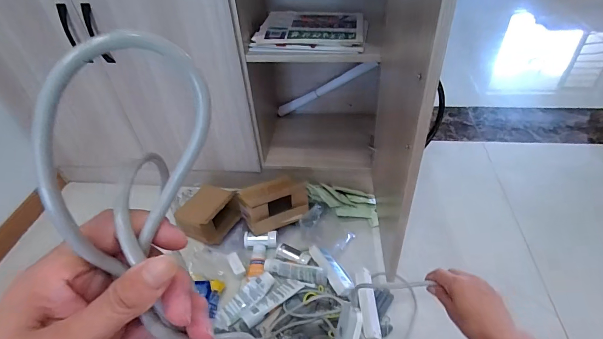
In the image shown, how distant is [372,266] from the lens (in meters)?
0.975

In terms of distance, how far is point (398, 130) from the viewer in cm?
64.5

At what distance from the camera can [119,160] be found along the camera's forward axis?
1.058 m

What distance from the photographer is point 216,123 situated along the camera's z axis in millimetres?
1021

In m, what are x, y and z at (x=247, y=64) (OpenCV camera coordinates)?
(-0.139, -0.271, 0.893)

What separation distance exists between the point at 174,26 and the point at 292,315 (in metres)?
0.764

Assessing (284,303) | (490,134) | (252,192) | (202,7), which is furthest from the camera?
(490,134)

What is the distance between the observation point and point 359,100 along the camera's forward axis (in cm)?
127.2

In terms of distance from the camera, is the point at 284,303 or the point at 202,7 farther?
the point at 284,303

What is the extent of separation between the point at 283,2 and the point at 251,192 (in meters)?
0.616

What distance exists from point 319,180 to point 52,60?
835 millimetres

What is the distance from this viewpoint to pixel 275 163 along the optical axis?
1.196 metres

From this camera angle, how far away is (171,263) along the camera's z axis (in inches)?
7.05

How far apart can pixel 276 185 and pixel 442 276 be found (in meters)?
0.715

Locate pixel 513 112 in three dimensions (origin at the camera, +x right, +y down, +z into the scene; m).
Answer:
(0.908, -0.243, 1.474)

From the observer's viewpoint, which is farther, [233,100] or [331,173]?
[331,173]

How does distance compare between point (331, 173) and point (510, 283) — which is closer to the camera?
point (510, 283)

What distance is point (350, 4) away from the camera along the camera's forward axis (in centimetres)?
113.4

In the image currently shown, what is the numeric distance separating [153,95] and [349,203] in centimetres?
66.5

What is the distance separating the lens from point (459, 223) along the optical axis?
3.515 ft

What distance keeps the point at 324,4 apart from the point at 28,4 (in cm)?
80.5

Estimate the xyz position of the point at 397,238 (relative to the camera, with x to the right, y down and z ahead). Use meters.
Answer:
(0.199, 0.142, 0.718)

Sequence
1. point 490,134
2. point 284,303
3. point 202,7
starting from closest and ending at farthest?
point 202,7 → point 284,303 → point 490,134
